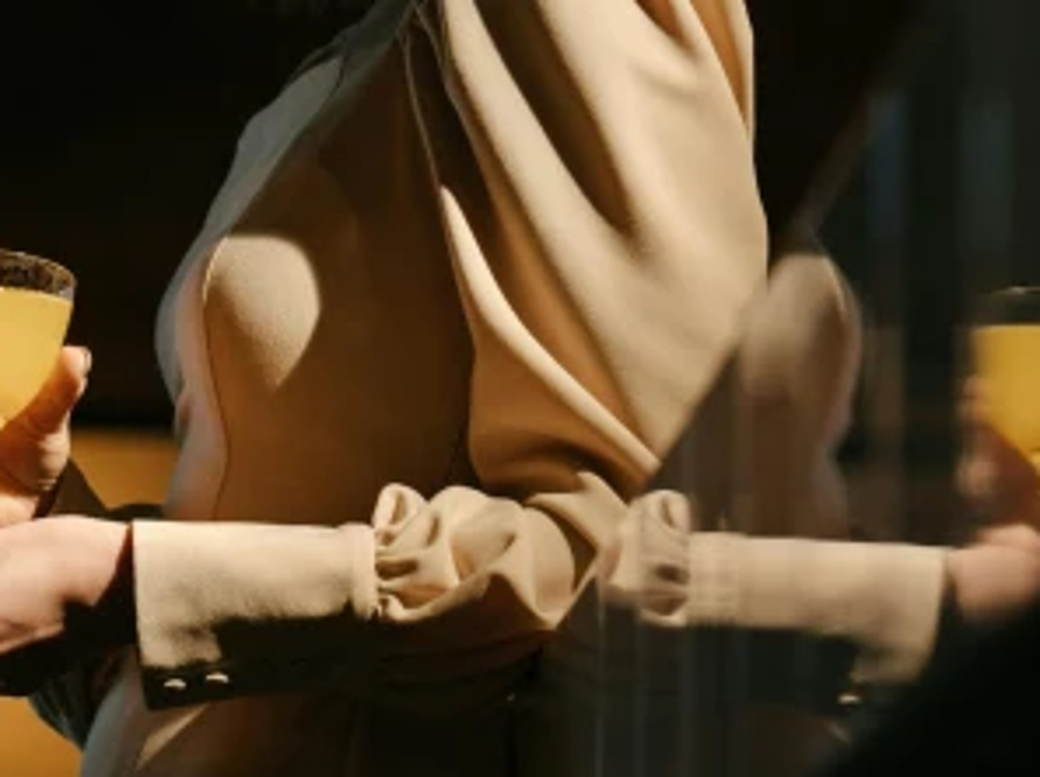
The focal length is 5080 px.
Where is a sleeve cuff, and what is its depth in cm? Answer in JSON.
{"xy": [243, 603], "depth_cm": 261.9}
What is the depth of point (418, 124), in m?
2.786
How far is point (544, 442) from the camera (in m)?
2.704
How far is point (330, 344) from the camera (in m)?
2.820
